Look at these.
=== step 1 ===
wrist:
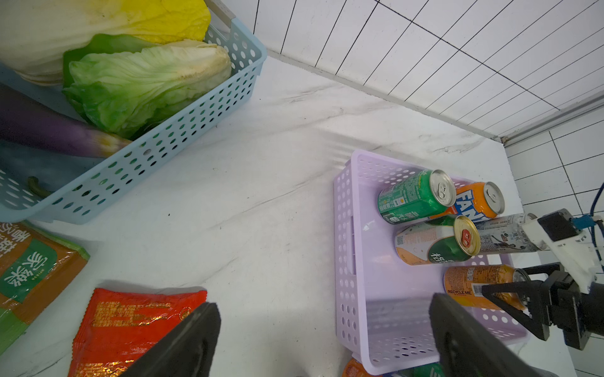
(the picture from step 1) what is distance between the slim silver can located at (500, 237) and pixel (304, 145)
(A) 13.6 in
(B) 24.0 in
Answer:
(A) 13.6 in
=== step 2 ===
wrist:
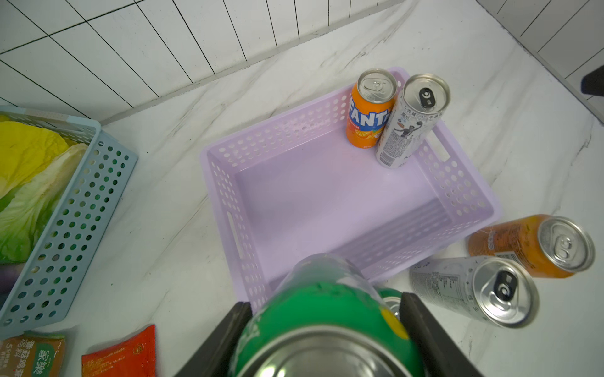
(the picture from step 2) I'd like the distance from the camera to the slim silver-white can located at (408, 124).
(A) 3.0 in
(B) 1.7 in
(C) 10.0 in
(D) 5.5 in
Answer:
(C) 10.0 in
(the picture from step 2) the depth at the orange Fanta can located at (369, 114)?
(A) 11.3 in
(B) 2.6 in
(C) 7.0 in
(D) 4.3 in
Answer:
(A) 11.3 in
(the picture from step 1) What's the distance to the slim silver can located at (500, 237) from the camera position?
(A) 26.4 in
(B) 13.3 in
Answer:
(B) 13.3 in
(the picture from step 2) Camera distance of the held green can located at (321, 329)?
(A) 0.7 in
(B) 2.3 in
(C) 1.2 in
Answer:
(B) 2.3 in
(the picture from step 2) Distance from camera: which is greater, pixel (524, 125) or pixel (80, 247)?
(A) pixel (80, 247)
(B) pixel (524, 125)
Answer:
(B) pixel (524, 125)
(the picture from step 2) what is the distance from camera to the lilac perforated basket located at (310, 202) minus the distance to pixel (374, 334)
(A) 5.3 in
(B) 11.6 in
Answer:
(B) 11.6 in
